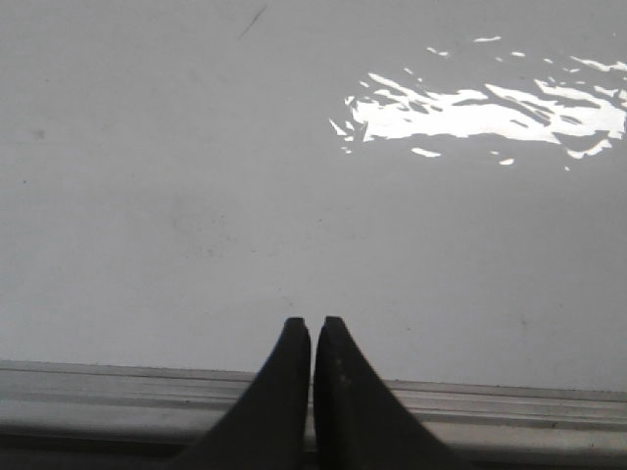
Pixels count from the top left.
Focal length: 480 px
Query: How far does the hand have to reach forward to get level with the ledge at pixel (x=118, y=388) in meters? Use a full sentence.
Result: Moving straight along its axis, the tool tip reaches the level of the ledge at pixel (x=118, y=388) after 0.026 meters.
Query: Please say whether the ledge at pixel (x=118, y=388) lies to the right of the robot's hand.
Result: nope
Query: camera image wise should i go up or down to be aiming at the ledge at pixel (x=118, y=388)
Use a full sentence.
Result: To be aimed dead at the ledge at pixel (x=118, y=388), I should move in my camera view down.
